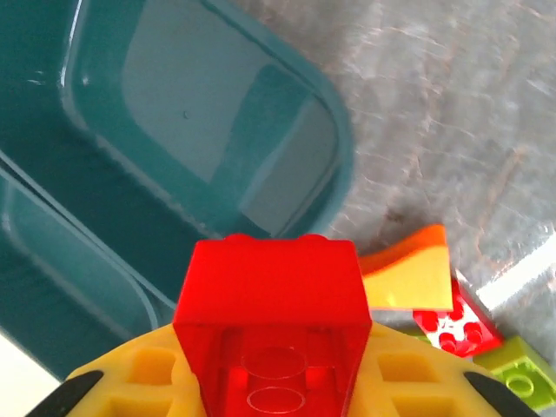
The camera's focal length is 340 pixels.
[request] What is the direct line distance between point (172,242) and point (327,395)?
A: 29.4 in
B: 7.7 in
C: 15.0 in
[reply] B
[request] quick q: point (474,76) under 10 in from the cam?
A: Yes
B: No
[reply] A
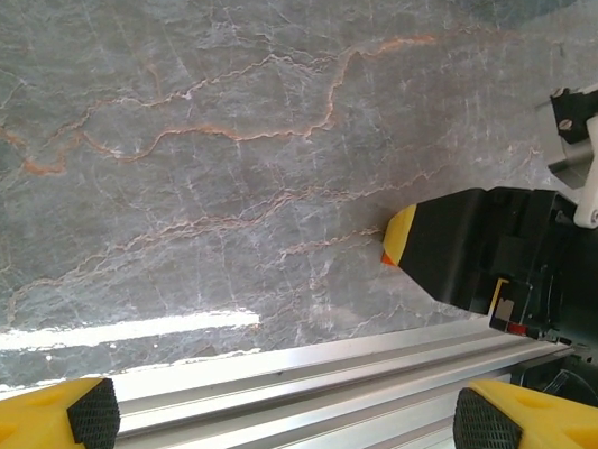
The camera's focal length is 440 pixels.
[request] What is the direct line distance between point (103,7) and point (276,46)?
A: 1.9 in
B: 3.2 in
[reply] B
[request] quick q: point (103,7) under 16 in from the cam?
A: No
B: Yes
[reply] B
